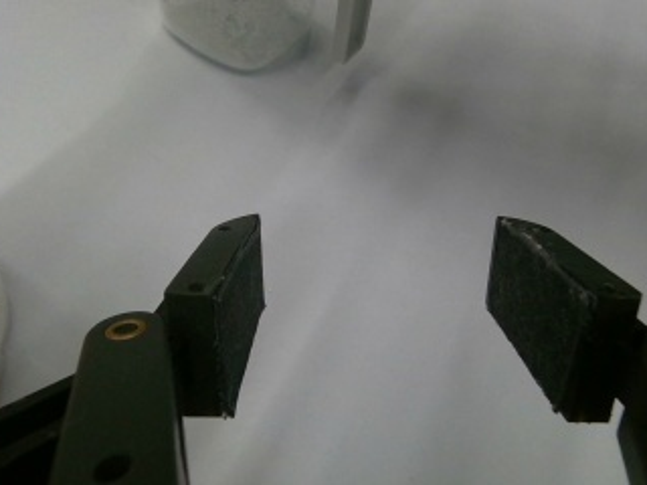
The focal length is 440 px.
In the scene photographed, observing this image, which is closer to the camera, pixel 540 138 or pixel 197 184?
pixel 197 184

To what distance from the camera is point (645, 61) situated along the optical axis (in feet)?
0.972

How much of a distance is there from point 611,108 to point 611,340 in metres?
0.260

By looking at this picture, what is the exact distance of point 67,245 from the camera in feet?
0.598

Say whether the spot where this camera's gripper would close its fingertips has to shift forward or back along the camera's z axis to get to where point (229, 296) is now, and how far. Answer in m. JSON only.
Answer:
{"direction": "back", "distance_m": 0.032}

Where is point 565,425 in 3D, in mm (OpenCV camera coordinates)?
(101, 76, 179)

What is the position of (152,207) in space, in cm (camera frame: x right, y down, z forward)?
(-7.5, -1.6, 19.6)

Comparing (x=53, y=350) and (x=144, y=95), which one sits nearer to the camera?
(x=53, y=350)

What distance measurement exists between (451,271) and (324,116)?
4.11 inches

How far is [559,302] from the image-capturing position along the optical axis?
7.8cm

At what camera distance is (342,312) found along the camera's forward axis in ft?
0.613

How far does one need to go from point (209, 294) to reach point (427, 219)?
159mm

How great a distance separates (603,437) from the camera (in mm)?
179

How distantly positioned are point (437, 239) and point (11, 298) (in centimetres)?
18.0

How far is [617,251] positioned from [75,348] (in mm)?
254

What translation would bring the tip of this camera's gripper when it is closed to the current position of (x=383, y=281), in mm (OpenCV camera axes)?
(14, 16, 84)

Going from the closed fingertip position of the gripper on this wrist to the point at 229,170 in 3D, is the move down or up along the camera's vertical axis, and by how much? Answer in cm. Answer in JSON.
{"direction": "up", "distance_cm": 3.6}

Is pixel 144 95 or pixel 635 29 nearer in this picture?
pixel 144 95

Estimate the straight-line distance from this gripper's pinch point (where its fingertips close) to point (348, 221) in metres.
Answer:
0.096

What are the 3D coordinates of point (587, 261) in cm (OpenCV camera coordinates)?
(5.0, 0.4, 8.1)

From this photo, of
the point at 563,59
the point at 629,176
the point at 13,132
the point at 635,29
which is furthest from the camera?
the point at 635,29

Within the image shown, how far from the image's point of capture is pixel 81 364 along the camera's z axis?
2.45 inches

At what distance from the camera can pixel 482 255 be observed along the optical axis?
0.209 m

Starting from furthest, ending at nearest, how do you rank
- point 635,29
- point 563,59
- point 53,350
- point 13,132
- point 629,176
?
point 635,29 → point 563,59 → point 629,176 → point 13,132 → point 53,350

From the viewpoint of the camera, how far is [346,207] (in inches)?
8.27

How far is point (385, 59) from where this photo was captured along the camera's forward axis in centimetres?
25.9

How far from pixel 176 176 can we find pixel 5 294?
8.1cm
